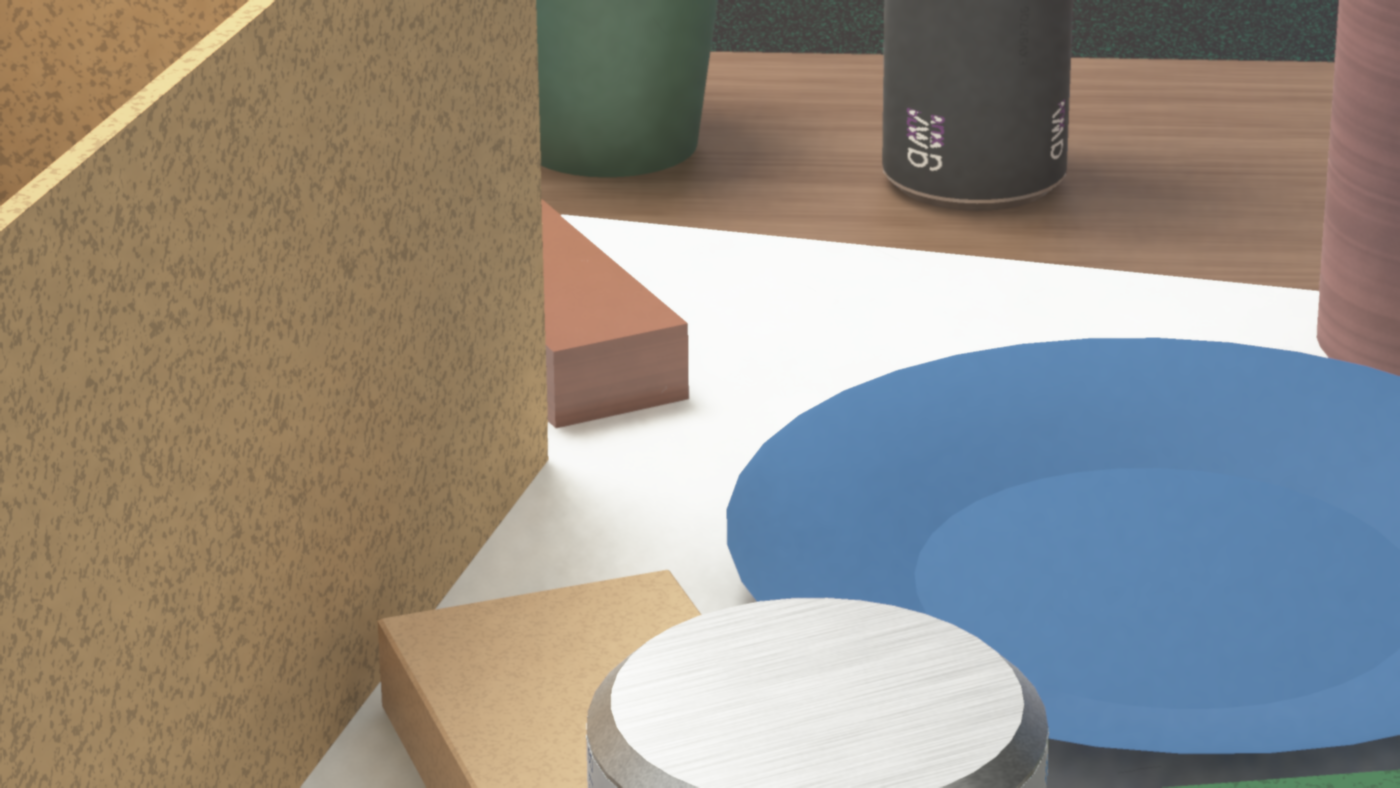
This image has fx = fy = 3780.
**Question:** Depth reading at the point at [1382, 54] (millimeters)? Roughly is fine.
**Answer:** 929 mm

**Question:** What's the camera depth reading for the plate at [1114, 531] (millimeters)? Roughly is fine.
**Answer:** 883 mm

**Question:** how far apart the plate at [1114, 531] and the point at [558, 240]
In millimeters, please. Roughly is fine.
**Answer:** 190 mm

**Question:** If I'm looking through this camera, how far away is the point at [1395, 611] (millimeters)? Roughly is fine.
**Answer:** 847 mm

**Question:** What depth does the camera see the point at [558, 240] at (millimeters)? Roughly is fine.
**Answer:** 996 mm

